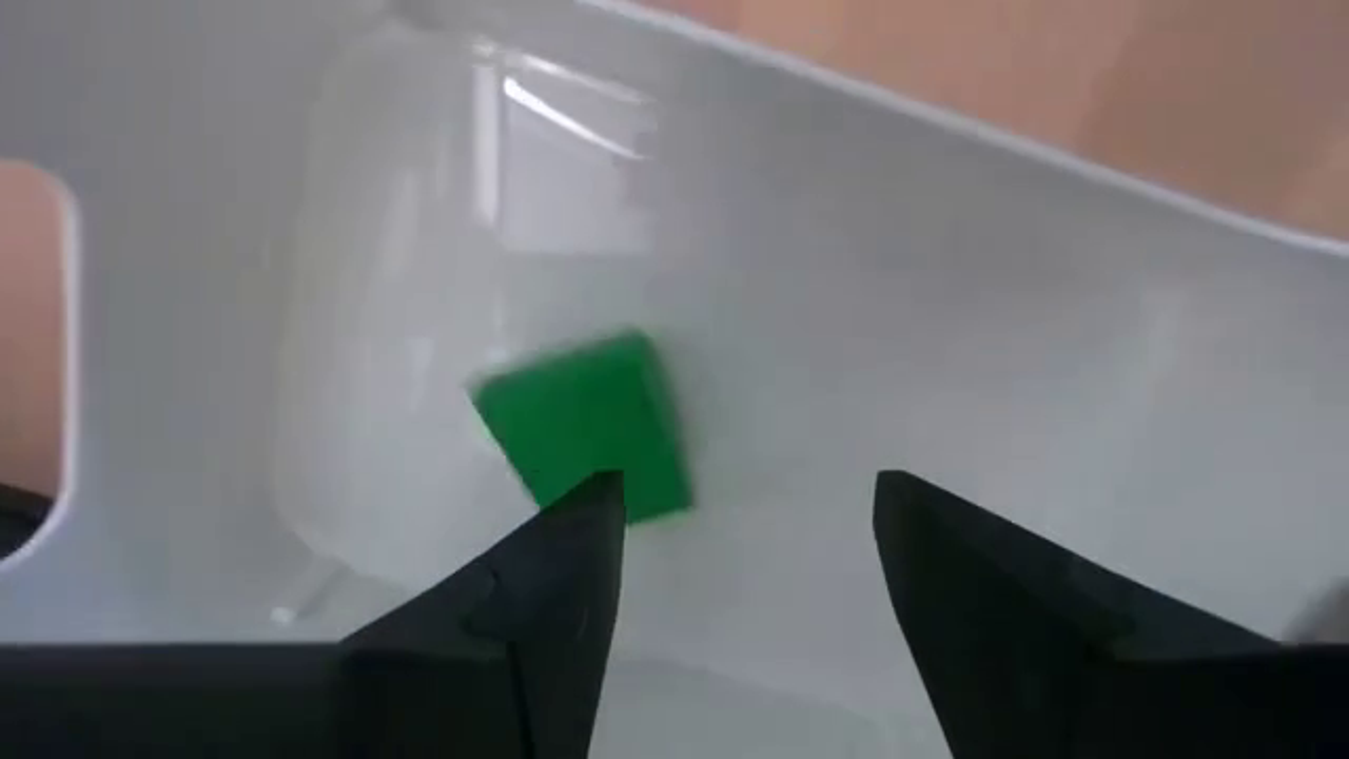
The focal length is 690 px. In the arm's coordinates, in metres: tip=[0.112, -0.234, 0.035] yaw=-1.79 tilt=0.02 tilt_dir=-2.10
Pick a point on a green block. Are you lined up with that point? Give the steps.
Green block: pixel (587, 422)
Spot straight below the gripper: (723, 404)
Offset right in the image ≈ -0.028 m
Offset up in the image ≈ 0.003 m
Image right, in the arm's axes = (cos(yaw), sin(yaw)) = (cos(-1.79), sin(-1.79)) = (-0.217, -0.976)
Image up, in the arm's axes = (-sin(yaw), cos(yaw)) = (0.976, -0.217)
Move = offset right × image right + offset up × image up = -0.028 × (-0.217, -0.976) + 0.003 × (0.976, -0.217) = (0.009, 0.027) m
New position = tip + move = (0.112, -0.234) + (0.009, 0.027) = (0.121, -0.207) m
Distance to move = √(0.009² + 0.027²) = 0.028 m
Lined up (within 0.02 m)? 0.028 ≥ 0.02, so no
